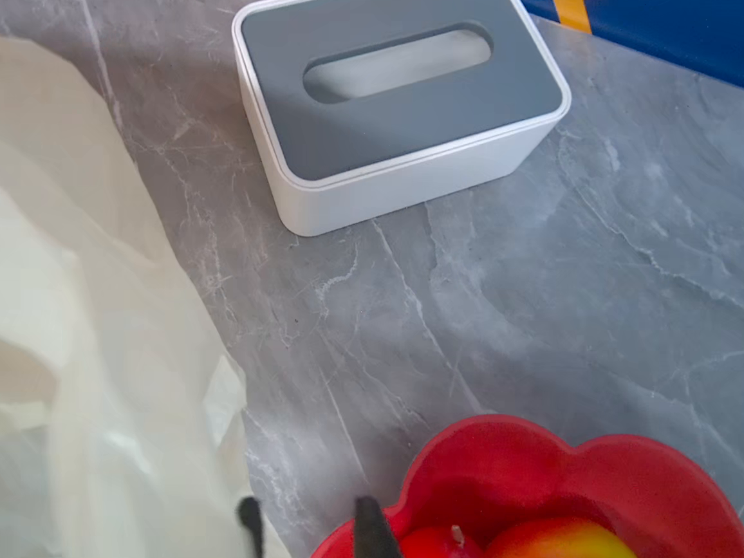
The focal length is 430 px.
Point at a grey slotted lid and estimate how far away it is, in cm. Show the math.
Location: (401, 91)
Endpoints: (264, 102), (526, 26)
Apparent size = √((526 − 264)² + (102 − 26)²) = 273 px
True size ≈ 17.0 cm
Distance = focal length × true size / apparent size = 430 × 17.0 / 273 = 26.8 cm
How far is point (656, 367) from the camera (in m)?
0.27
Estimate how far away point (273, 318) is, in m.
0.27
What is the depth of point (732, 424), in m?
0.26
